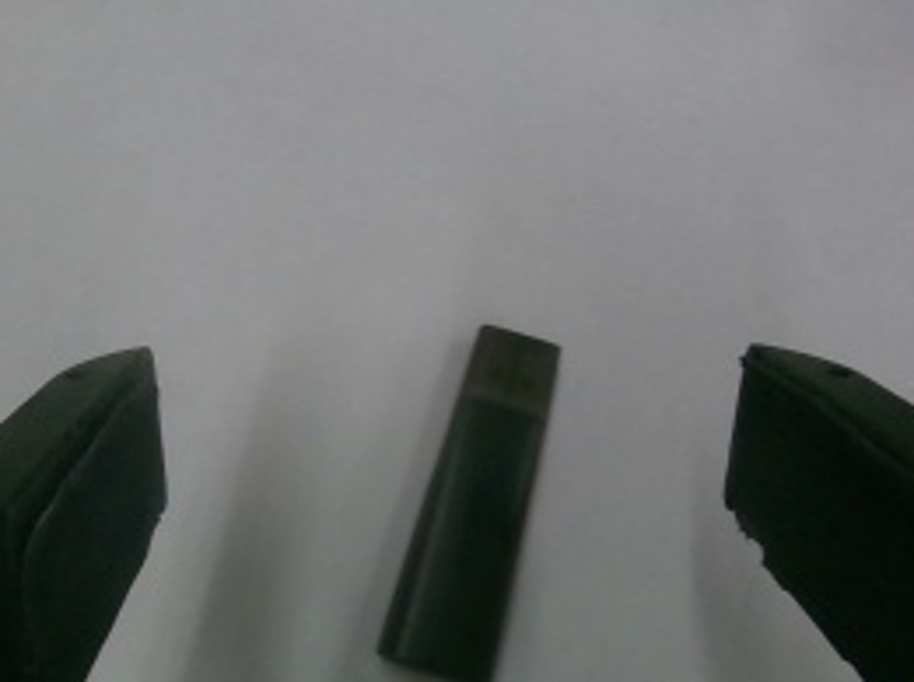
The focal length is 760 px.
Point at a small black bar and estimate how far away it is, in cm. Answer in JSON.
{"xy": [446, 613], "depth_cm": 12.3}
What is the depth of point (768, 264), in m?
0.16
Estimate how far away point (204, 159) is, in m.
0.17
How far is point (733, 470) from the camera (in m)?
0.10
